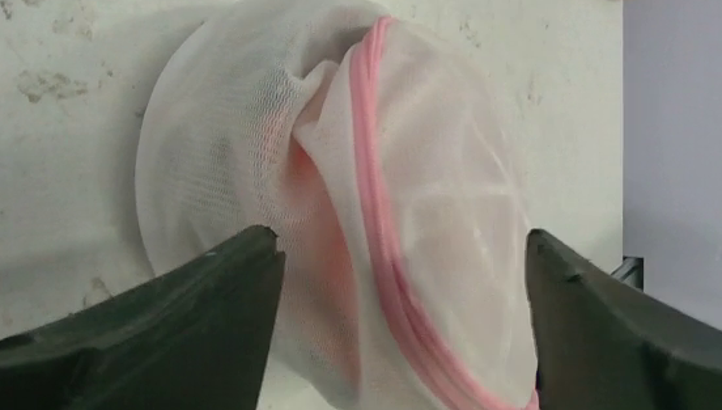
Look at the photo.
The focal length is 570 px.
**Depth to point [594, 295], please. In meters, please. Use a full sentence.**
Seen from the camera, point [594, 295] lies at a depth of 0.092 m.

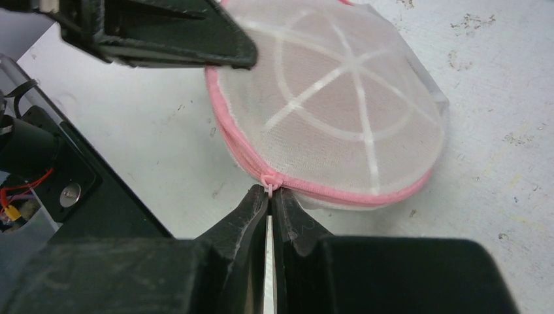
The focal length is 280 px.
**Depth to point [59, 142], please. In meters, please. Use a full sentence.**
Seen from the camera, point [59, 142] lies at a depth of 0.364 m.

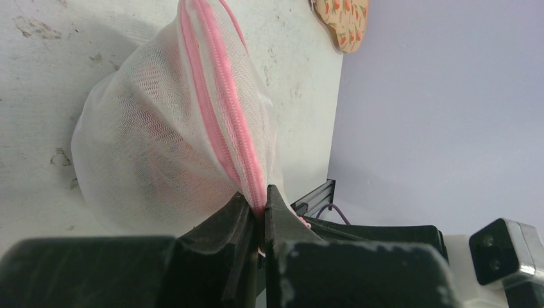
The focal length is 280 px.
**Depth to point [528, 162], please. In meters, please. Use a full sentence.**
Seen from the camera, point [528, 162] lies at a depth of 0.577 m.

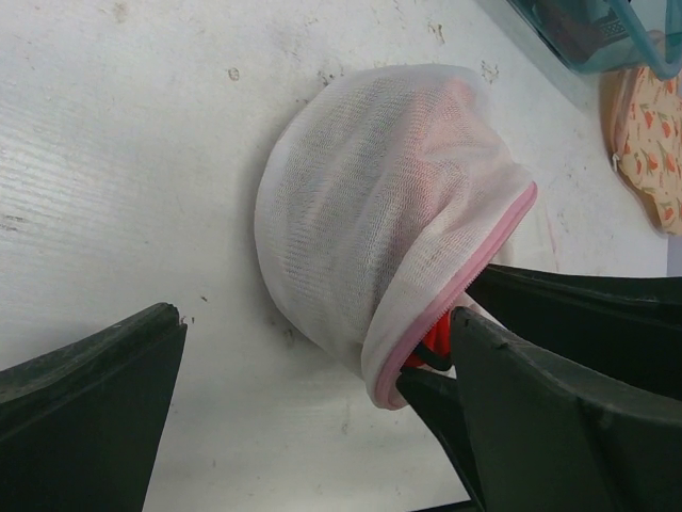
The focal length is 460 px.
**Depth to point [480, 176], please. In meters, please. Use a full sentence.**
Seen from the camera, point [480, 176] lies at a depth of 0.185 m.

